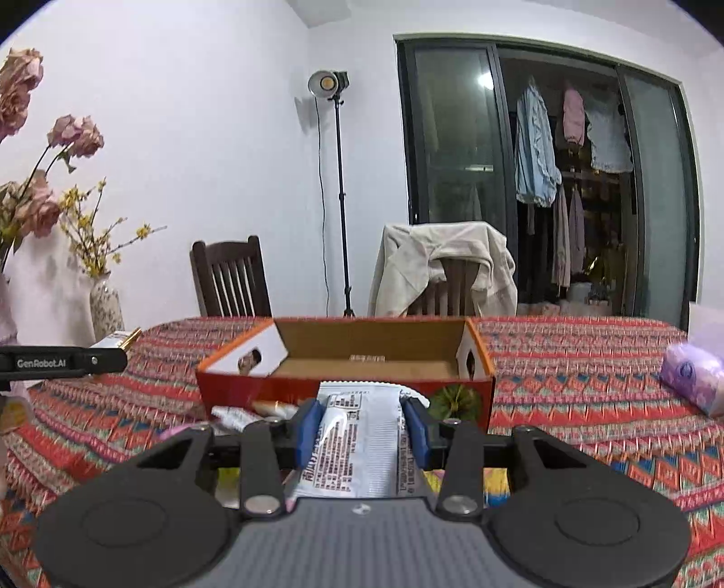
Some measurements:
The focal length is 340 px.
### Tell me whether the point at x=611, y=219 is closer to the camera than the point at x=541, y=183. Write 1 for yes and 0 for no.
0

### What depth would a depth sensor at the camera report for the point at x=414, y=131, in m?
1.85

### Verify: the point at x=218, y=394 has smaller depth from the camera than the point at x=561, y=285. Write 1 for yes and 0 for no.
1

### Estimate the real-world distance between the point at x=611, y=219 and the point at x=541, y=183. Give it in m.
1.62

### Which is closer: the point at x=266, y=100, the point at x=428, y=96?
point at x=266, y=100

